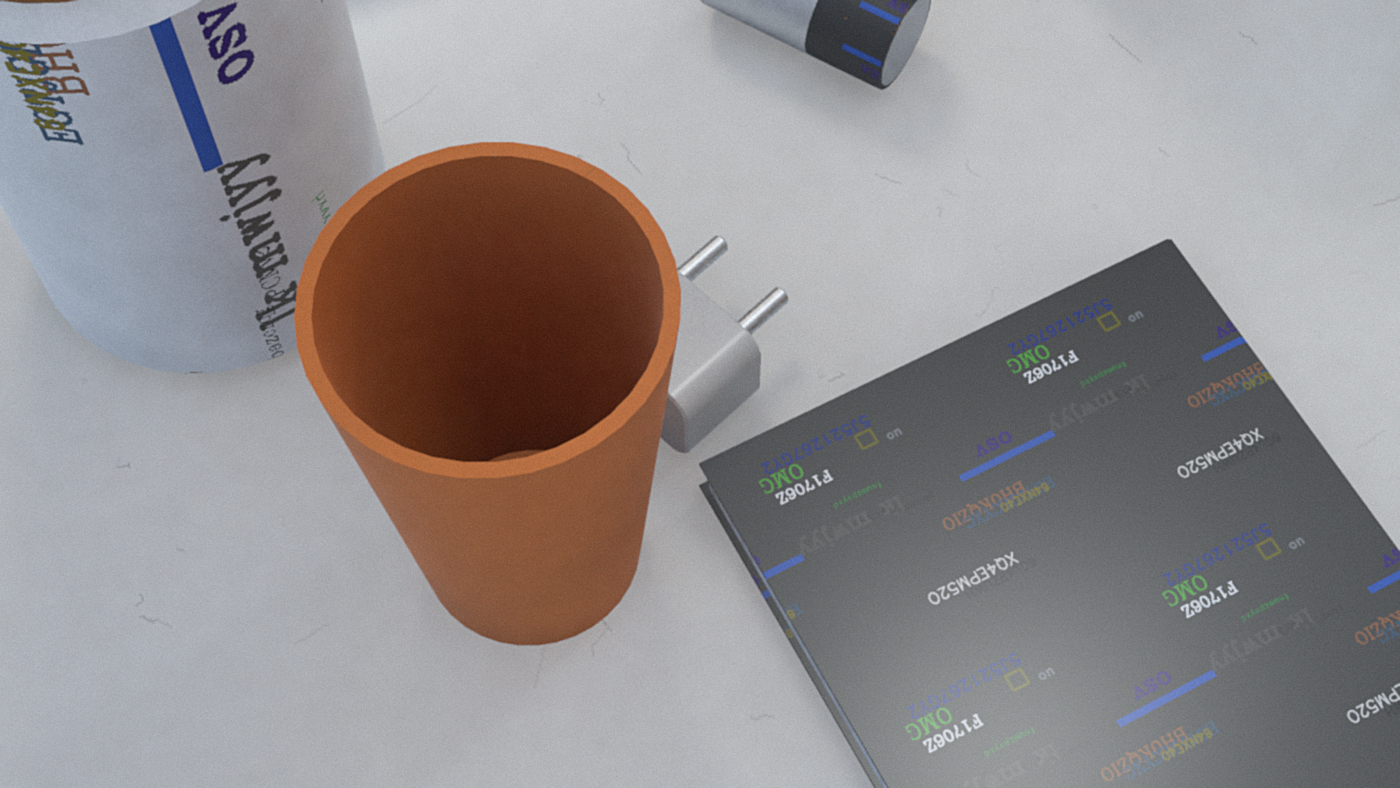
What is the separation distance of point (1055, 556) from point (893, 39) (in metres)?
0.130

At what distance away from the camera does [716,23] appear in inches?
21.16

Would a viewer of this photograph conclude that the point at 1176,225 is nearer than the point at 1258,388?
No

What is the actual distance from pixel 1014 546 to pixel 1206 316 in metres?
0.072

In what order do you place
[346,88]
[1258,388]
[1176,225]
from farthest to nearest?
[1176,225] > [1258,388] > [346,88]

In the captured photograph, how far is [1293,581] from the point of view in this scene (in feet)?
1.497

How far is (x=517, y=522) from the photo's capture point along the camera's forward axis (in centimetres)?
38.8

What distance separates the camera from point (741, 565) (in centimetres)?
47.2

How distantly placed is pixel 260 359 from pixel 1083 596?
0.614 feet

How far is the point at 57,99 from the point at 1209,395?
0.247m

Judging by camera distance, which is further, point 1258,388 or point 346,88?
point 1258,388

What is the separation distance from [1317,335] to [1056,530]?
85mm

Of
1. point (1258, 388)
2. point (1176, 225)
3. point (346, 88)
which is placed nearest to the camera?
point (346, 88)

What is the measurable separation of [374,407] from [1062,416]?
0.151m

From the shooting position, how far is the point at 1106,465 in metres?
0.469

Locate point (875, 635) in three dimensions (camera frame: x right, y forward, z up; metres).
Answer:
(0.036, 0.451, -0.050)

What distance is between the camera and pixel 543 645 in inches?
18.25

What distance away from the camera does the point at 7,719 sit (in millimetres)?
457

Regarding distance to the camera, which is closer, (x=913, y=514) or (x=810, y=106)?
(x=913, y=514)

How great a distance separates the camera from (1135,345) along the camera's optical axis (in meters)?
0.482

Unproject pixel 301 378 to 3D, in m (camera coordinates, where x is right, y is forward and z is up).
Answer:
(-0.090, 0.493, 0.003)

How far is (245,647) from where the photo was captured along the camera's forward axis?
0.464m

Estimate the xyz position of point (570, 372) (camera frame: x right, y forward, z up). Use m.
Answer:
(-0.027, 0.450, 0.004)
